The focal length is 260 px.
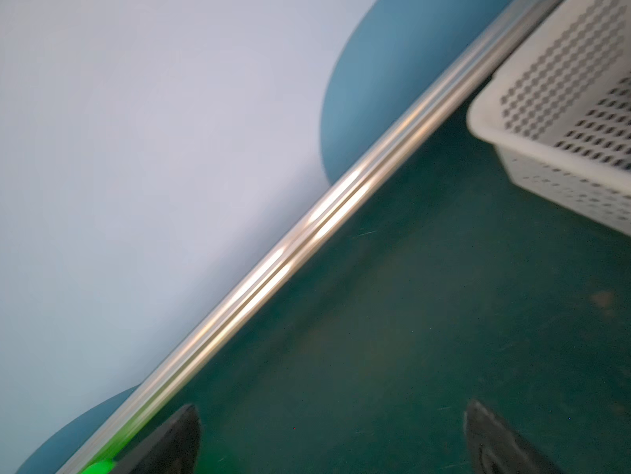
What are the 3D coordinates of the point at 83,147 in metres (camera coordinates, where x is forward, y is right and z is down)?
(0.235, -0.193, -0.070)

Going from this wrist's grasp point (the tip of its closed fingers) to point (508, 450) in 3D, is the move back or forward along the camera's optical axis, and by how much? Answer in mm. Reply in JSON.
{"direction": "back", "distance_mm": 27}

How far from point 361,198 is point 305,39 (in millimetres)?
165

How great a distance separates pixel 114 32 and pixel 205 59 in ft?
0.201

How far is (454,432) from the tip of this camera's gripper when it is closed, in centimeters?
22.3

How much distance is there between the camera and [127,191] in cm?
27.0

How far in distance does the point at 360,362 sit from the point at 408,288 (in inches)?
3.94

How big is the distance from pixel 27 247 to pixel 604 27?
0.605 m

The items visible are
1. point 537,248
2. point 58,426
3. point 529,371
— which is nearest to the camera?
point 529,371

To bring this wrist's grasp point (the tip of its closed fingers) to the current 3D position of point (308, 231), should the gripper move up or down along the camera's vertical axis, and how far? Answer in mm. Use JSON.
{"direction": "up", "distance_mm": 60}

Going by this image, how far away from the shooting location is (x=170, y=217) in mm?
305

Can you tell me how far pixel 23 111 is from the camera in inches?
8.27

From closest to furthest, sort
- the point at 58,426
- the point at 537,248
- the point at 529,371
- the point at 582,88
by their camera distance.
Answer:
the point at 529,371
the point at 537,248
the point at 582,88
the point at 58,426

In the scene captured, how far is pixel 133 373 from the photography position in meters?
0.402

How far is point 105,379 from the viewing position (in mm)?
385

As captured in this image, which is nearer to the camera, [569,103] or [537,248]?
[537,248]

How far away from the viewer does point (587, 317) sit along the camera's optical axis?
0.221 m

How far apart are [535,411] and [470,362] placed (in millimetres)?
58

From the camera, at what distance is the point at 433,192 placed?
355 millimetres

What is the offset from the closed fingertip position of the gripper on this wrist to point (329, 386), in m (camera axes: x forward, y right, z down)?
(0.223, 0.013, 0.116)

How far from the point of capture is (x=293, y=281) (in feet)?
1.361

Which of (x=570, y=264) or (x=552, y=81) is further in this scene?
(x=552, y=81)

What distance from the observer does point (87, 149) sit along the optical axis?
0.237 meters

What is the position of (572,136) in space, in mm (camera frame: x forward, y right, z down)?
(291, 295, -108)

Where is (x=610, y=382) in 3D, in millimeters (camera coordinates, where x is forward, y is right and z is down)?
(197, 240, 110)

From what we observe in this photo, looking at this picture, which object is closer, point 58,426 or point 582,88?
point 582,88

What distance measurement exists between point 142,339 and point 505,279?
463mm
